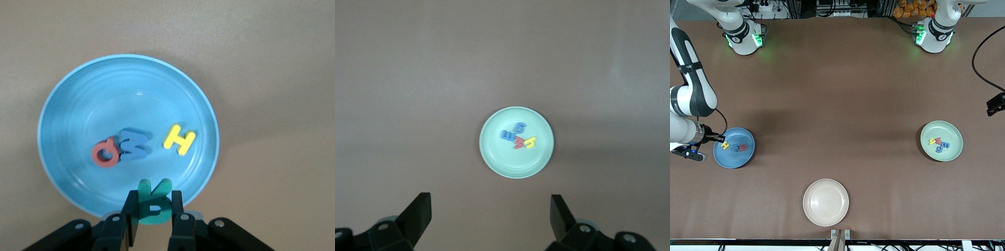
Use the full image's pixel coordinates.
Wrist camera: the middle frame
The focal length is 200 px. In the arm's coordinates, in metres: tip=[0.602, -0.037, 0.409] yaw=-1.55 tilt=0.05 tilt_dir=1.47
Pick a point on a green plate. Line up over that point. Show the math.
Green plate: at (494, 158)
Spot straight below the gripper: (508, 137)
Gap right in the image: about -0.042 m
Gap up in the image: about -0.060 m
Image right, in the arm's axes = (cos(yaw), sin(yaw)) = (cos(-1.55), sin(-1.55)) = (0.021, -1.000)
Image up, in the arm's axes = (-sin(yaw), cos(yaw)) = (1.000, 0.021)
Move = gap right * image right + gap up * image up = -0.042 * (0.021, -1.000) + (-0.060) * (1.000, 0.021) = (-0.061, 0.041) m
New position = tip + move = (0.602, -0.037) + (-0.061, 0.041) = (0.541, 0.004) m
Distance to move = sqrt((-0.061)^2 + 0.041^2) = 0.073 m
Already lined up (within 0.02 m)? 0.073 >= 0.02, so no
